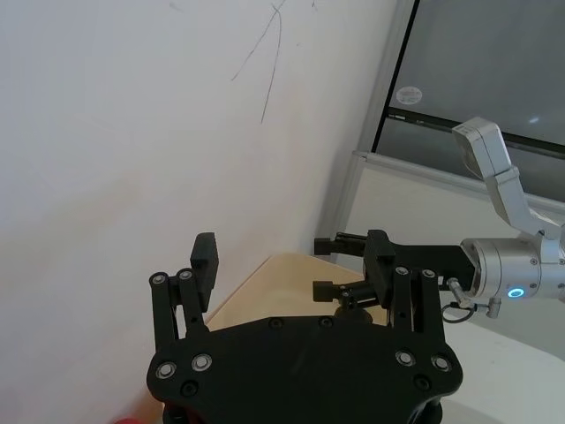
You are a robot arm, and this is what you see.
Q1. Which has the larger depth value, the surface at 94,239 or the surface at 362,191?
A1. surface at 362,191

Q2. Say which is nearer to the lens: the surface at 270,45 or the surface at 160,71.
A2. surface at 160,71

Q3. Would the surface at 270,232 be more than 0.9 meters from the camera in this shot? True or false?
A3. false

Q4. Find the distance between the surface at 520,342 and the camera. Answer in meters.
A4. 0.879

Q5. How far from the camera would you say the surface at 95,162 is? Answer in meters.
A5. 0.189

Q6. Estimate the true distance between the surface at 362,191 and the surface at 95,162. Answer in meters.
A6. 0.803

